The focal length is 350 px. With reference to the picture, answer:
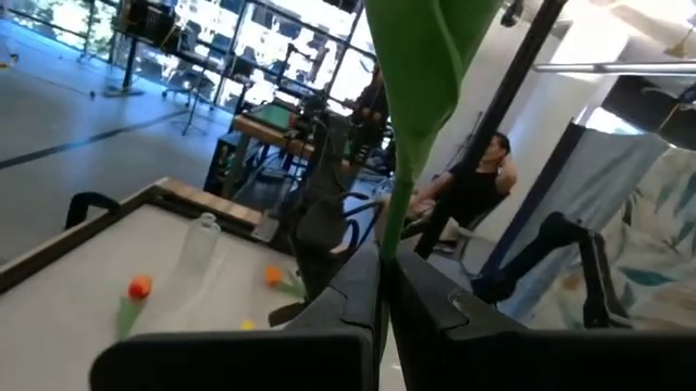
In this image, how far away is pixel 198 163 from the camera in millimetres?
3451

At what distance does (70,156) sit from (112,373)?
3.24 meters

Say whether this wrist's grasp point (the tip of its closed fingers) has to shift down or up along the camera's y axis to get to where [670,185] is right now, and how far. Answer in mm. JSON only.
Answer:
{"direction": "up", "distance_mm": 101}

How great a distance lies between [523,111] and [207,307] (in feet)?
13.83

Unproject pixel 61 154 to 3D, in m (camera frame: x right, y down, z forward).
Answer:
(-2.105, -0.321, 2.522)

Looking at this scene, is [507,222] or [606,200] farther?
[507,222]

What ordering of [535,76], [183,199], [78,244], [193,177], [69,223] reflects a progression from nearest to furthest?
[78,244] → [69,223] → [183,199] → [193,177] → [535,76]

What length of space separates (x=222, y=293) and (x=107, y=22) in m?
4.95

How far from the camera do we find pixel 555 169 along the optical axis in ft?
10.48

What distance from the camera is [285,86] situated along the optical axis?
13.674 ft

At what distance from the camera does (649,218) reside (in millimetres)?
2104

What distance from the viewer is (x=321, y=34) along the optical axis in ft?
13.24

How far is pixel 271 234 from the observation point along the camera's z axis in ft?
3.23

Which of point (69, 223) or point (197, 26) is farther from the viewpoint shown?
point (197, 26)

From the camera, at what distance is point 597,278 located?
703 millimetres

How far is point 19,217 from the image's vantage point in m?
1.80

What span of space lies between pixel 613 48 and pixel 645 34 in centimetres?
29.9

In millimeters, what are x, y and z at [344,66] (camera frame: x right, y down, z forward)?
(-87, -1530, 4064)

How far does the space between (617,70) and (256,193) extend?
3649mm

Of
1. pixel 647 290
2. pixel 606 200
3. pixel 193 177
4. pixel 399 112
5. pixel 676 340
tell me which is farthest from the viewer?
pixel 193 177

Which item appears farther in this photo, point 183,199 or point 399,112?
point 183,199

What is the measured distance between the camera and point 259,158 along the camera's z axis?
309.9 cm

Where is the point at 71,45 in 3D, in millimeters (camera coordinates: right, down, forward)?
(-3393, -1864, 4209)

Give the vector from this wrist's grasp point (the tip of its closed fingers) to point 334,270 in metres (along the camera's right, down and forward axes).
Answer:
(-0.036, 0.089, 0.417)

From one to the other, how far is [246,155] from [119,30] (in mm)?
2936

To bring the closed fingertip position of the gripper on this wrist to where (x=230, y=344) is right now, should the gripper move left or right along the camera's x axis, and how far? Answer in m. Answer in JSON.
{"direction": "left", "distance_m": 0.022}

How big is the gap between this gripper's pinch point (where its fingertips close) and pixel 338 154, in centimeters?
56.3
